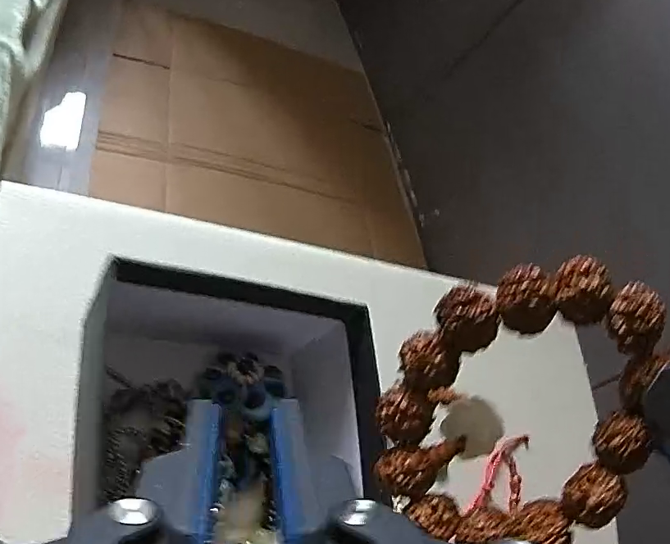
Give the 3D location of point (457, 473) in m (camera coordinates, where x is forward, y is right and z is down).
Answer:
(0.272, 0.075, 0.115)

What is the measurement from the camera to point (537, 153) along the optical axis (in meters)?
0.878

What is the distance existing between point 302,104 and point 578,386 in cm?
93.5

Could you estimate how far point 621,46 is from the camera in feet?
2.382

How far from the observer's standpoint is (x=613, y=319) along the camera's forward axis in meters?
0.123

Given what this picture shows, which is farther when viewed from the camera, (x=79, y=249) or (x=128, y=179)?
(x=128, y=179)

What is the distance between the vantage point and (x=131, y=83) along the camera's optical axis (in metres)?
0.883

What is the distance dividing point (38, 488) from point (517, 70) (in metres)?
1.042

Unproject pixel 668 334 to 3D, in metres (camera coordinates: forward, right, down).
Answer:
(0.627, 0.502, 0.086)

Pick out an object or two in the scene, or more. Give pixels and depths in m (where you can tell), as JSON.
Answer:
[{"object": "brown beaded bracelet", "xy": [526, 404]}, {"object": "open box", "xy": [345, 363], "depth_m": 0.203}]

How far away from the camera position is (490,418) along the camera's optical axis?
0.309 m

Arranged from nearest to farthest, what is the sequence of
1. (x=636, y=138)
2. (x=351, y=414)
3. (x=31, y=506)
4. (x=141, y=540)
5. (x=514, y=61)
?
(x=141, y=540)
(x=31, y=506)
(x=351, y=414)
(x=636, y=138)
(x=514, y=61)

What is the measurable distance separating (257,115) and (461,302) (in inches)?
38.53

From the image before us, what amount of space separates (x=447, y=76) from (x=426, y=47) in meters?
0.128

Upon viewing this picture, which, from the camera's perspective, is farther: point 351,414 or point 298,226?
point 298,226

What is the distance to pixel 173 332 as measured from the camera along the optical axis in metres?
0.200

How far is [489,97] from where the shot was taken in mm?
989

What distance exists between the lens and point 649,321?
11.9 cm
